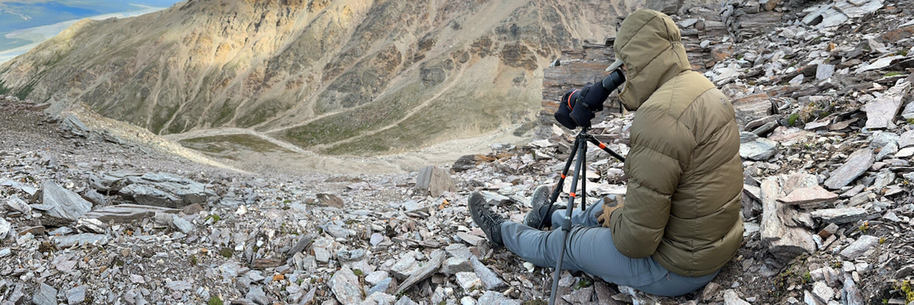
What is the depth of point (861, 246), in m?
3.79
